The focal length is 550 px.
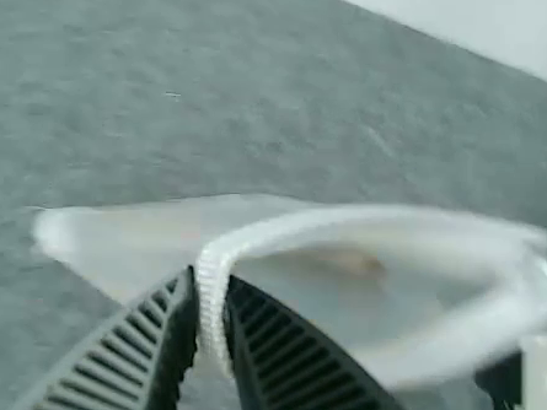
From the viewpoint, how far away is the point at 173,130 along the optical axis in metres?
0.378

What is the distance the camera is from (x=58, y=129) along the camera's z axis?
35.8cm

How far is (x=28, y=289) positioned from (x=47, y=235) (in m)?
0.034

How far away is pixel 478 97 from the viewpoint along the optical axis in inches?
18.07

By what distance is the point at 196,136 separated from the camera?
0.379 metres

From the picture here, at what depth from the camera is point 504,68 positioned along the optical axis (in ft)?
1.581

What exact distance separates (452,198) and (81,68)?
278 millimetres

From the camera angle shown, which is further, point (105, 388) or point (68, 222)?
point (68, 222)

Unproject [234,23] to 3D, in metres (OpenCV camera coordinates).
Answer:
(-0.030, -0.138, 0.428)

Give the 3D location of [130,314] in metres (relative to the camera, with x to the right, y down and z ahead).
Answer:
(-0.030, 0.023, 0.114)

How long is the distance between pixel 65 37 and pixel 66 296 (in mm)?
189

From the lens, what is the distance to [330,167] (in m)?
0.395

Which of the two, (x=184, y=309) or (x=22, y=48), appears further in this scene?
(x=22, y=48)

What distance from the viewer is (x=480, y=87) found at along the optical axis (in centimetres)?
46.4

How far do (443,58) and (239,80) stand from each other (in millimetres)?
178

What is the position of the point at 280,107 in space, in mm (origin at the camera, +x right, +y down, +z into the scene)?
(5, -71, 406)

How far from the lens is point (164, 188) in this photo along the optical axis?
358mm

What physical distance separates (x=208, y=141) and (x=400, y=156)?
14.2 cm

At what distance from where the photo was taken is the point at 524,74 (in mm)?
485

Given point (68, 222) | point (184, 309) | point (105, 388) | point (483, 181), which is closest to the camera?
point (105, 388)

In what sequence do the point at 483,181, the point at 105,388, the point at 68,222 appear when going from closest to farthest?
the point at 105,388 < the point at 68,222 < the point at 483,181

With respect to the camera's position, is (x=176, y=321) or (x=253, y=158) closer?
(x=176, y=321)

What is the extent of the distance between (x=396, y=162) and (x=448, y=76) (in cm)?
10.2
